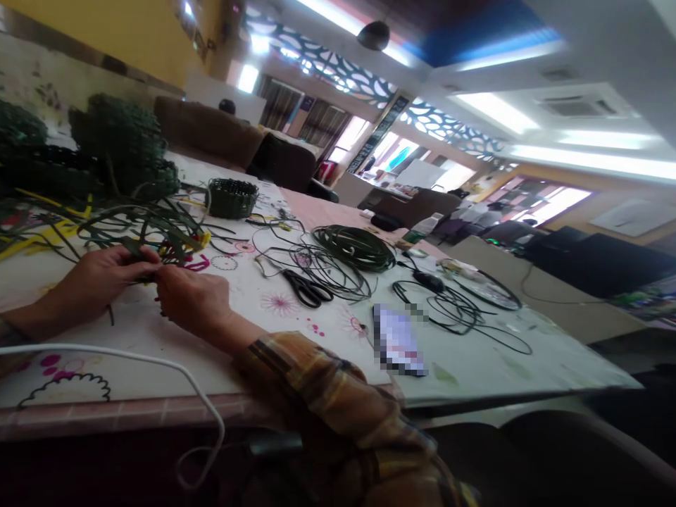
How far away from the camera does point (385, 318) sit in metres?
0.506

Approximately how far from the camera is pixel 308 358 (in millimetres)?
242

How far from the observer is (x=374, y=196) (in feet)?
13.230

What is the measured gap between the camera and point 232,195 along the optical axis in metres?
0.526

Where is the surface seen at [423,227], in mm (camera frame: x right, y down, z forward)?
(312, -132, 1017)

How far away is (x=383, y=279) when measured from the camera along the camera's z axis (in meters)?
0.701

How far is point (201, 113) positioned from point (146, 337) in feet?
5.790

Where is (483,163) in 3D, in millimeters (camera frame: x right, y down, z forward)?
(3752, -3271, 7694)

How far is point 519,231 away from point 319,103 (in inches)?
181.61

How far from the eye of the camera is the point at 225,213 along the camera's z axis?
55.2 centimetres

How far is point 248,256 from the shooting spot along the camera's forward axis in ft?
1.516

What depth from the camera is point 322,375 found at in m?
0.235

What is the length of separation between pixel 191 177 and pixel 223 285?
695mm

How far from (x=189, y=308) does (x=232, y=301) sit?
0.474 feet

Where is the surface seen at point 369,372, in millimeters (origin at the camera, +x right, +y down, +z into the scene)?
(45, 242, 363)

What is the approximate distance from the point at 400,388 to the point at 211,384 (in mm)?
287

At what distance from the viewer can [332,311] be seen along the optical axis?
0.445 meters
